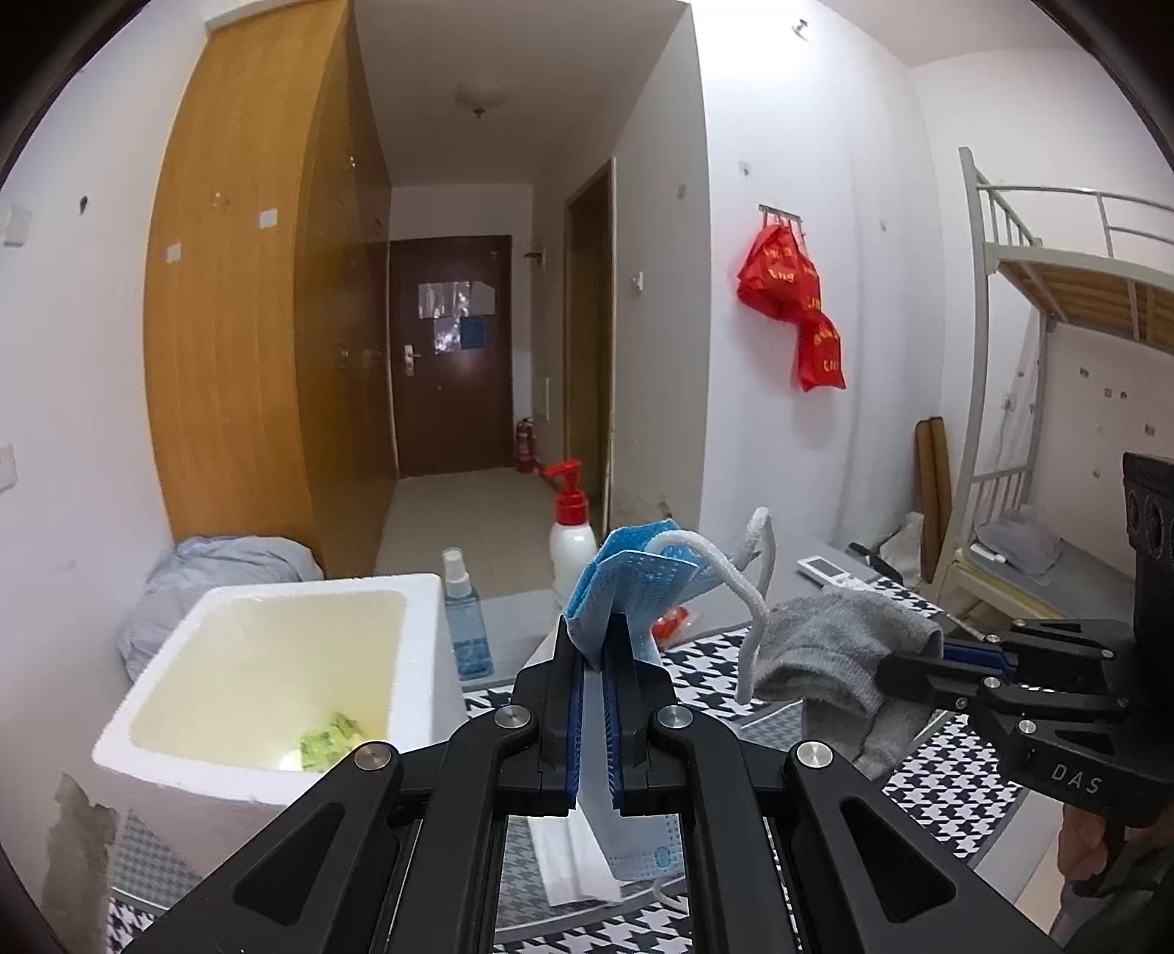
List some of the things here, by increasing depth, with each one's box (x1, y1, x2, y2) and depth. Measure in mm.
green vegetable: [299, 712, 365, 772]; 232 mm
white pump bottle: [543, 460, 598, 612]; 375 mm
white remote control: [798, 556, 872, 591]; 563 mm
red plastic bag: [738, 221, 820, 311]; 1198 mm
red plastic bag: [797, 313, 846, 392]; 1363 mm
brown door: [390, 236, 513, 476]; 3342 mm
red fire extinguisher: [515, 418, 536, 473]; 3749 mm

